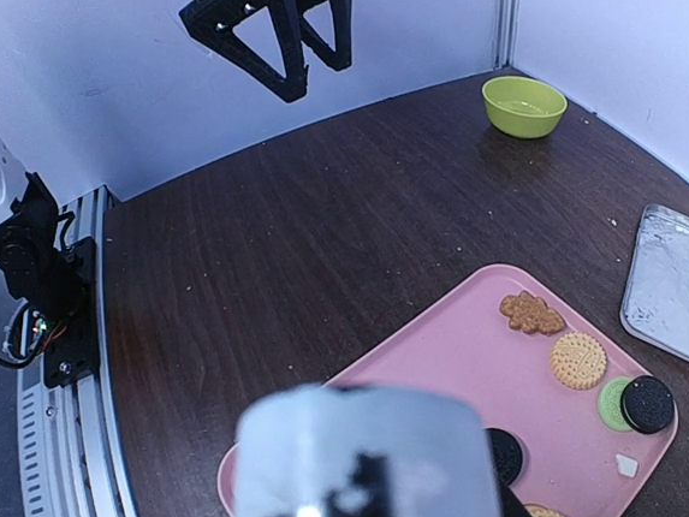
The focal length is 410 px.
Is the black cookie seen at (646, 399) horizontally offset to the right of the gripper? Answer yes or no.
Yes.

Out of reach or not: with a 40 centimeters straight-line reach from the fingertips, is the tray seen at (458, 351) out of reach? Answer yes or no.
No.

